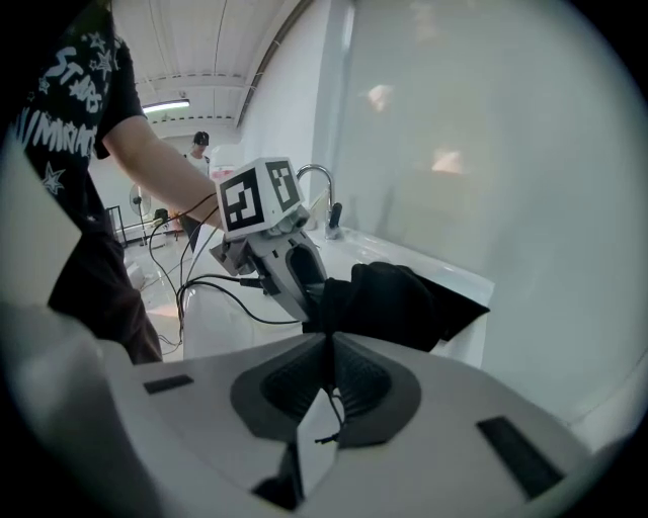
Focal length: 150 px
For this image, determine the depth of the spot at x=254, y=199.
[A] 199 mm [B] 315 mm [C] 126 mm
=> [C]
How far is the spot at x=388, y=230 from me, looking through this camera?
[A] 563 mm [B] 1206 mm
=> [A]
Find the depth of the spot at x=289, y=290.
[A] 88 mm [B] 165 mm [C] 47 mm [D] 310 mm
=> [B]
